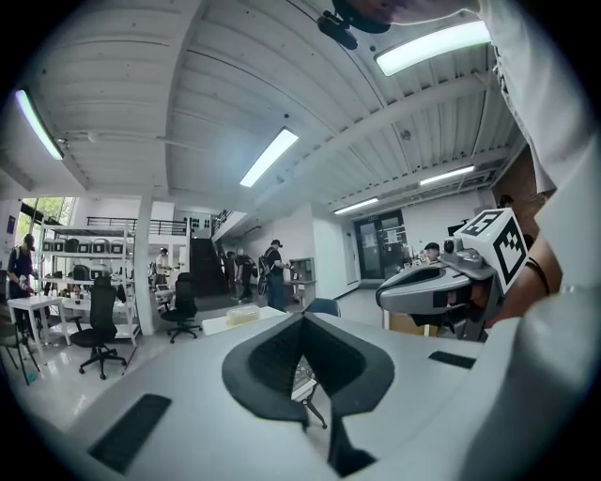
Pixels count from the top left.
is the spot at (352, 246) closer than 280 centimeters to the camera nope
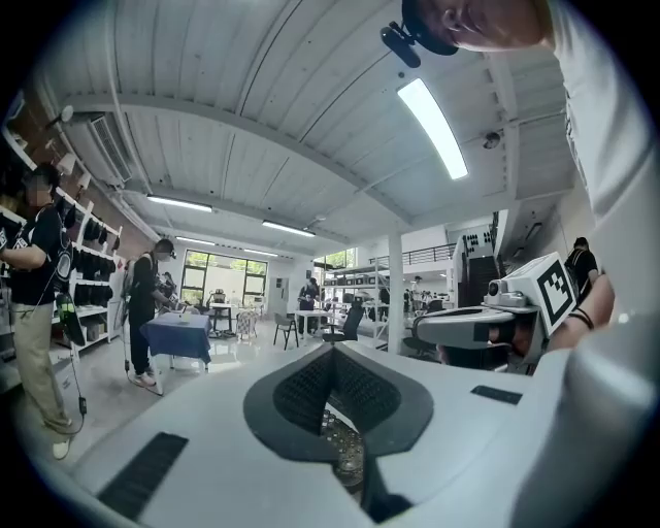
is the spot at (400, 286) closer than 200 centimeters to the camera nope
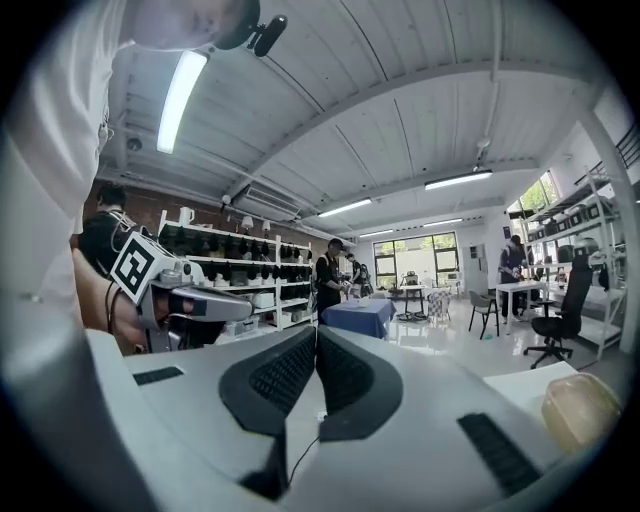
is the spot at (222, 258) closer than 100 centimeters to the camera nope
